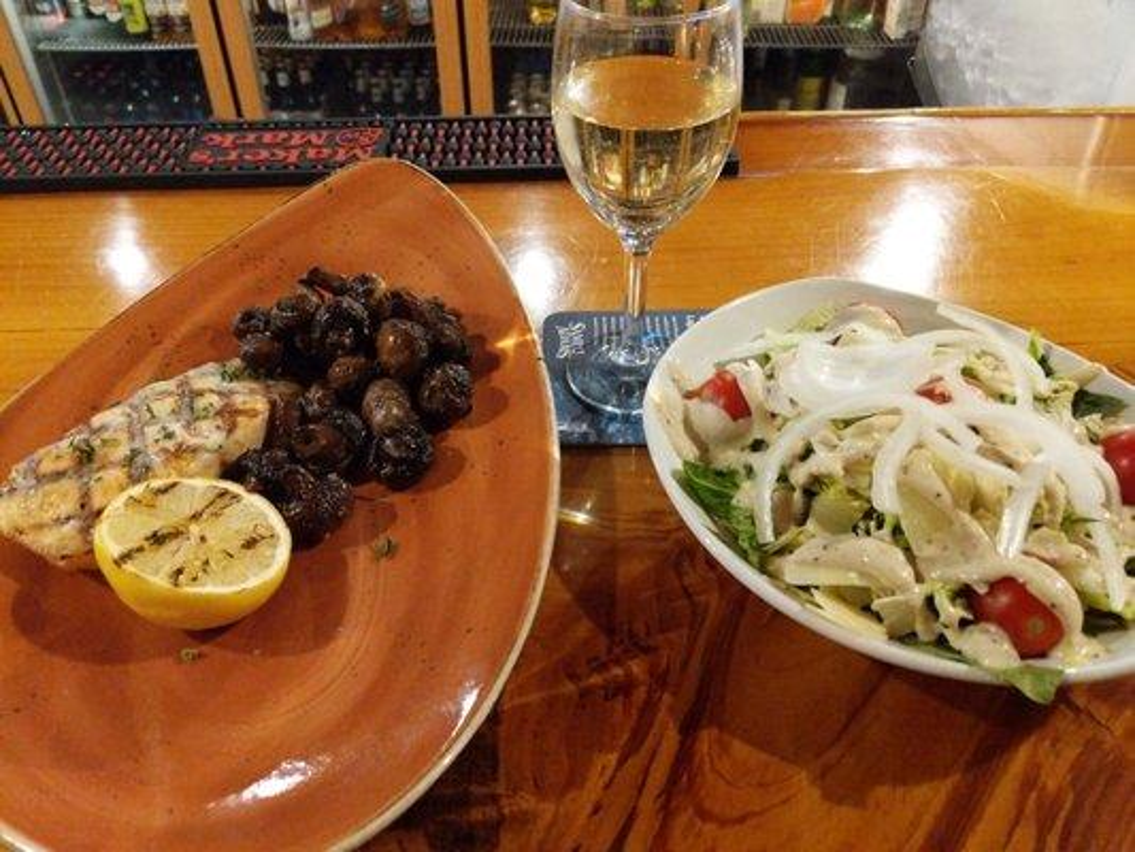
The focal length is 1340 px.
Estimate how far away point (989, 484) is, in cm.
42.9
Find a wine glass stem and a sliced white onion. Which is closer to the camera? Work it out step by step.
Wine glass stem: at (633, 312), depth ≈ 55.0 cm
Sliced white onion: at (820, 420), depth ≈ 45.2 cm
Comparison: 45.2 < 55.0
Closer to the camera: sliced white onion
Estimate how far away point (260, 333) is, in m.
0.51
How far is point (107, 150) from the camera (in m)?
0.73
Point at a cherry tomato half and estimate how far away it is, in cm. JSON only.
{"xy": [1018, 616], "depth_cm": 39.8}
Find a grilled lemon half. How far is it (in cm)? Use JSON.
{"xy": [192, 550], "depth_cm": 42.6}
